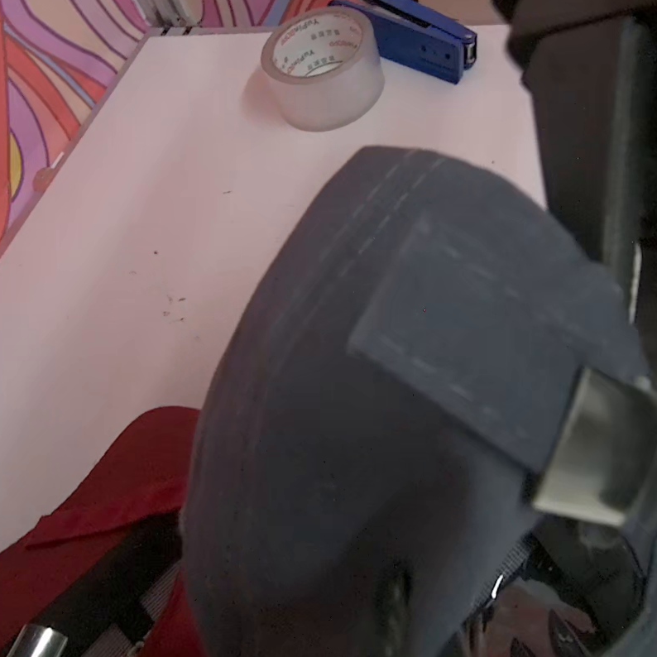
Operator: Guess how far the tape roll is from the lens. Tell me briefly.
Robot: The camera is separated from the tape roll by 488 mm.
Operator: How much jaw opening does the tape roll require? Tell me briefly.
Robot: The true width of the tape roll is 93 mm.
